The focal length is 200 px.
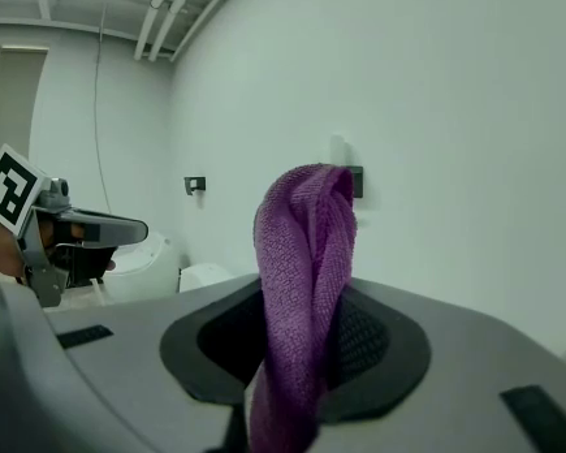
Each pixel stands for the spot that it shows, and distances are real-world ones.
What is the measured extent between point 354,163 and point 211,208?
38.31 inches

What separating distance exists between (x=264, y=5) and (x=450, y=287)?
53.00 inches

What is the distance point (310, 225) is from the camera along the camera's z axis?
0.291ft

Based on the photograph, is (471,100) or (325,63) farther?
(325,63)

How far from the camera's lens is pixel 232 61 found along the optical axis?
32.96 inches

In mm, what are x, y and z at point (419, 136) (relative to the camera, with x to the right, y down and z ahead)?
(323, -200, 365)

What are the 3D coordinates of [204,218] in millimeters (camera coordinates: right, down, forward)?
(-532, -45, 1317)

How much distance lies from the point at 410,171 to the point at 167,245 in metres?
1.651

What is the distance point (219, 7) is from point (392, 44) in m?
1.499

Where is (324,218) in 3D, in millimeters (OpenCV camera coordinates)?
(19, -3, 87)

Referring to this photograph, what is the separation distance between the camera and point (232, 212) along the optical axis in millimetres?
1034

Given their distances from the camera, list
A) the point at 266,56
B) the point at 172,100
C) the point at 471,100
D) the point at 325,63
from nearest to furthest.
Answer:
the point at 471,100, the point at 325,63, the point at 266,56, the point at 172,100

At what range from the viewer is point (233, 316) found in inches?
3.09

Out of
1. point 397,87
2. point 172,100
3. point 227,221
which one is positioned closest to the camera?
point 397,87

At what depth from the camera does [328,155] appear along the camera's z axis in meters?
0.559

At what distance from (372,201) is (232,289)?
1.608ft

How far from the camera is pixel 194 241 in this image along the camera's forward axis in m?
1.551

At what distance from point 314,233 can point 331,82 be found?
60.7 cm

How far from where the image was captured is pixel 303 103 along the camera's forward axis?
1.890 feet

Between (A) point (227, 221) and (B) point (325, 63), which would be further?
(A) point (227, 221)

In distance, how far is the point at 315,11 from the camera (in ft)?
1.430

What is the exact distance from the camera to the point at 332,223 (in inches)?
3.50
